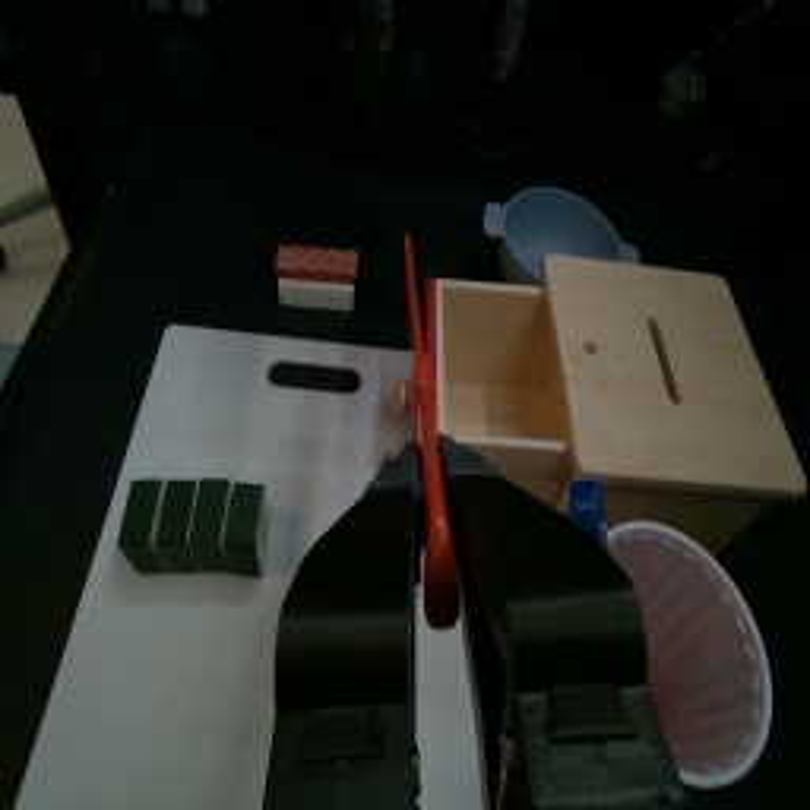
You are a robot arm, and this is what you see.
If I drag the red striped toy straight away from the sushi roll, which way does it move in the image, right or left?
Right.
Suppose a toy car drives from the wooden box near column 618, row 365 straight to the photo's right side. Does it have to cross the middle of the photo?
No.
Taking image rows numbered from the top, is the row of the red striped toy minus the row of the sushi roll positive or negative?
Negative.
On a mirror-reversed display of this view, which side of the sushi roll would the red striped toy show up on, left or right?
Left.
